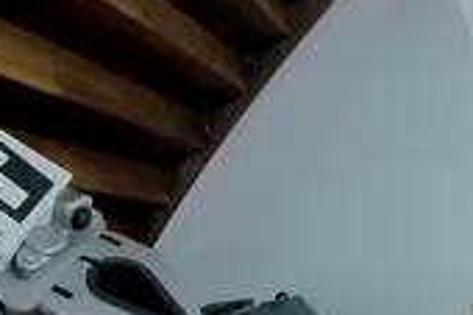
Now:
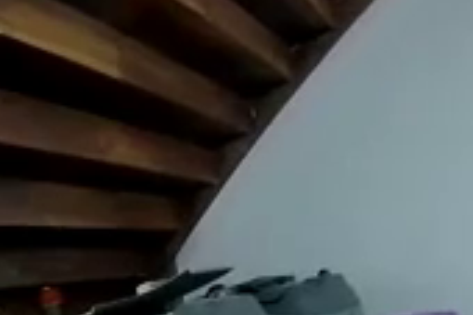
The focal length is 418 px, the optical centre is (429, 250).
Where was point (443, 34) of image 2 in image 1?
[403, 40]
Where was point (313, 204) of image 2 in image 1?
[271, 223]
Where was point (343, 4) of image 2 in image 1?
[298, 11]
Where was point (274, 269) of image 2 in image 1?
[228, 294]
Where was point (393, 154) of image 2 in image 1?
[354, 166]
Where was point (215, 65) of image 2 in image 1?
[164, 78]
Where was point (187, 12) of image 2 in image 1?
[128, 22]
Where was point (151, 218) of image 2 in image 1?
hidden
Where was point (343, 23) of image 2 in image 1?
[298, 31]
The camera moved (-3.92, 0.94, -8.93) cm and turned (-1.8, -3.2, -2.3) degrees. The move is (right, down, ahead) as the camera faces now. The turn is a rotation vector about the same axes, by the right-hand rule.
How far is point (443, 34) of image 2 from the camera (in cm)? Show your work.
In image 1: (403, 40)
Lens distortion: too large to triangulate
Depth by eye ≈ 162.3 cm
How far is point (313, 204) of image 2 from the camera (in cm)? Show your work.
In image 1: (271, 223)
Lens distortion: too large to triangulate
Depth by eye ≈ 169.0 cm
